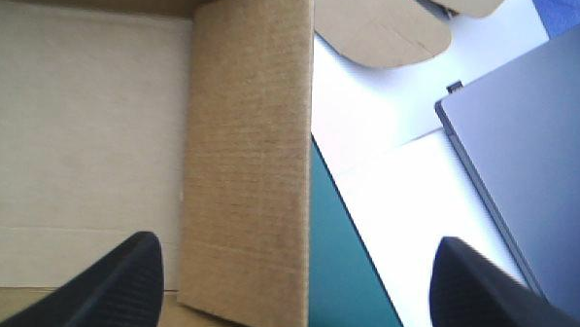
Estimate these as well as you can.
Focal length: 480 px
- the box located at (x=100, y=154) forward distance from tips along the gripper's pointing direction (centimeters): 19.8
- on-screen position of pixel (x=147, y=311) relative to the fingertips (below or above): below
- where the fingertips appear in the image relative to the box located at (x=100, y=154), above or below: below
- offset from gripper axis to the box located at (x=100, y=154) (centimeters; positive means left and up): 13.1, -5.0
